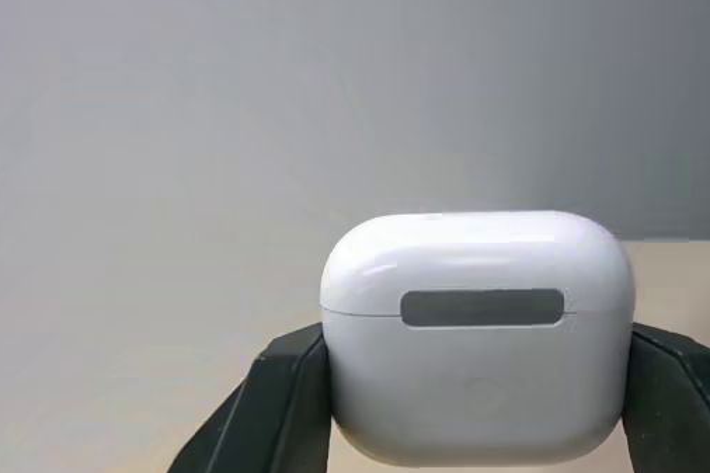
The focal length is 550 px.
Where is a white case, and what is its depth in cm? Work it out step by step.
Position in the image: (477, 330)
Edges: (325, 341), (628, 335)
Apparent size = √((628 - 325)² + (341 - 335)²) = 303 px
Physical size ≈ 4.7 cm
Depth = focal length × physical size / apparent size = 550 × 4.7 / 303 = 8.5 cm
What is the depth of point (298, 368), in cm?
7.9
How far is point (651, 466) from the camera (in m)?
0.082
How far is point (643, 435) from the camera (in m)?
0.085
